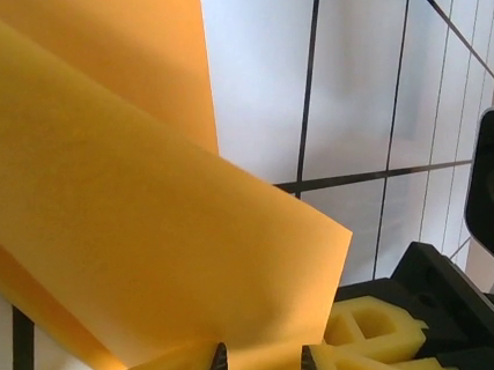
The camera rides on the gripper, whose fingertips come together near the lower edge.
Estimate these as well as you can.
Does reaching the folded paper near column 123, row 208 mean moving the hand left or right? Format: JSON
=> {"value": "left"}
